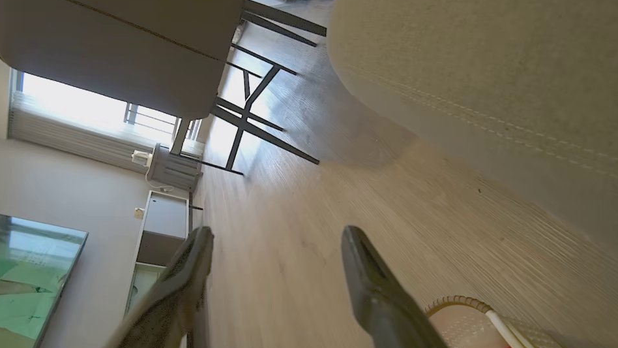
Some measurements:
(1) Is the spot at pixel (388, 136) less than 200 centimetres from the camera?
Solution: Yep.
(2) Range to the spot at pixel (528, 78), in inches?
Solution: 7.1 inches.
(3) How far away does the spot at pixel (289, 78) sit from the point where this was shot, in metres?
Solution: 1.683 metres.
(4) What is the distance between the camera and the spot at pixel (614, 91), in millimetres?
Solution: 145 millimetres.
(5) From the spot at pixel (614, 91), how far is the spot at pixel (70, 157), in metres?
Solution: 4.277 metres.
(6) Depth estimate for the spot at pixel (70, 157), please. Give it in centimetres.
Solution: 334.7 centimetres.
